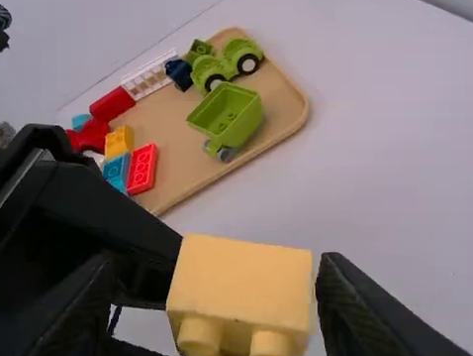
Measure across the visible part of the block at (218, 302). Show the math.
Physical span ≈ 3.2 cm
Edge pixels: (167, 297), (309, 312)
Span in pixels = √((309 − 167)² + (312 − 297)²) = 143 px
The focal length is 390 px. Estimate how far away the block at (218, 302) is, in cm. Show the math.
Distance from the camera = focal length × physical span / span in pixels = 390 × 3.2 / 143 = 8.7 cm
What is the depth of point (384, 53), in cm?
41.7
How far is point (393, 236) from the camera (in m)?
0.284
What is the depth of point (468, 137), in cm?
30.7
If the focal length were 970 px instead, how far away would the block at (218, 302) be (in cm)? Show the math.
Distance from the camera = focal length × physical span / span in pixels = 970 × 3.2 / 143 = 21.7 cm
